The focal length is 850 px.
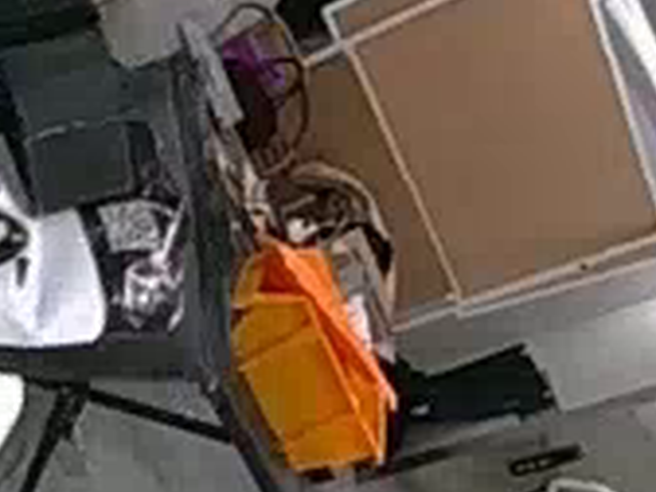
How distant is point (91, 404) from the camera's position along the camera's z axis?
226.2 centimetres

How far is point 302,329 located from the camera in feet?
4.374

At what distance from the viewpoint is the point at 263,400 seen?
1.371 m

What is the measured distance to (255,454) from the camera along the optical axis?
1296mm

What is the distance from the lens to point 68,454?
2073 mm
